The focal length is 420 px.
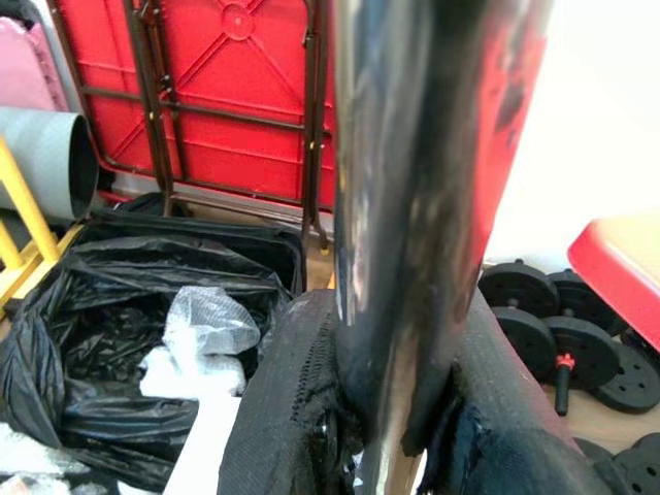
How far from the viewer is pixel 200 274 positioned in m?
0.807

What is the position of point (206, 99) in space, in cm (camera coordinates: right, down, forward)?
(-29.6, -34.6, 100.8)

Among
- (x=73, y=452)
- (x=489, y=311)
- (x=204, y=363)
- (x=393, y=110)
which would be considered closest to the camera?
(x=393, y=110)

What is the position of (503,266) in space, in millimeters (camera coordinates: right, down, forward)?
(441, 60, 1060)

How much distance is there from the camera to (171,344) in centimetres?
74.4

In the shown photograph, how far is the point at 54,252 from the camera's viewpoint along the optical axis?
1115 mm

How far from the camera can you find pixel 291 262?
0.888m

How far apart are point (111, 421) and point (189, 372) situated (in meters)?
0.142

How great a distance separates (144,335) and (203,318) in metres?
0.211

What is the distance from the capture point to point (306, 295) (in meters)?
0.078

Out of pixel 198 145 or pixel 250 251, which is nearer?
pixel 250 251

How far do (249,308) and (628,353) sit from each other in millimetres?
979

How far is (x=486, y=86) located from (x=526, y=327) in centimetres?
99.1

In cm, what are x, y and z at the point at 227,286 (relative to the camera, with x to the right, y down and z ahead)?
(-19.0, 8.0, 77.9)

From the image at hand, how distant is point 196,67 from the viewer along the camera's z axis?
3.162 ft

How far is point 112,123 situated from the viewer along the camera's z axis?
1.113 m

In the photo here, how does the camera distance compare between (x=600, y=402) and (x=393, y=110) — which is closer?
(x=393, y=110)

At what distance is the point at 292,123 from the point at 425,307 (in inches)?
38.96

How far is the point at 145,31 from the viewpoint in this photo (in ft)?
2.887

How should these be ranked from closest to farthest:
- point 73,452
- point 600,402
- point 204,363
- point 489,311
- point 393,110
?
point 393,110, point 489,311, point 73,452, point 204,363, point 600,402

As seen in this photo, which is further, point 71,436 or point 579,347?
point 579,347

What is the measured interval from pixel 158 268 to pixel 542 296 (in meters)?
0.899

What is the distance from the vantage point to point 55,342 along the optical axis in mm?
722
